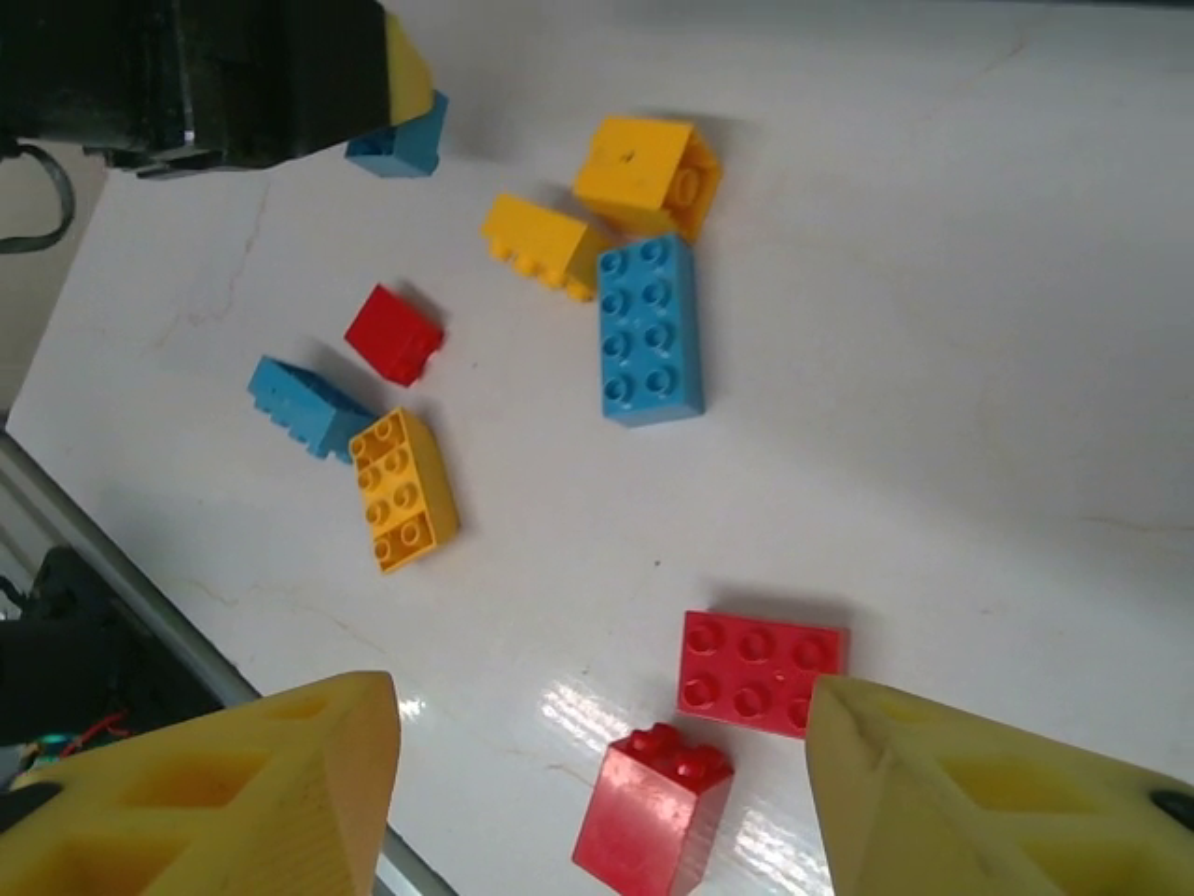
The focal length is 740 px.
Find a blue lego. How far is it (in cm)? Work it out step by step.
Position in the image: (653, 383)
Edges: (600, 334), (697, 326)
Size in the image = √((697 - 600)² + (334 - 326)²) = 97 px
Physical size ≈ 3.5 cm
Distance from the camera = focal length × physical size / size in the image = 740 × 3.5 / 97 = 26.7 cm
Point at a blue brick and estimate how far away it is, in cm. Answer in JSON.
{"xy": [321, 419], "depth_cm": 31.5}
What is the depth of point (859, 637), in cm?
22.3
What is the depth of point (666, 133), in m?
0.25
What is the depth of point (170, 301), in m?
0.45
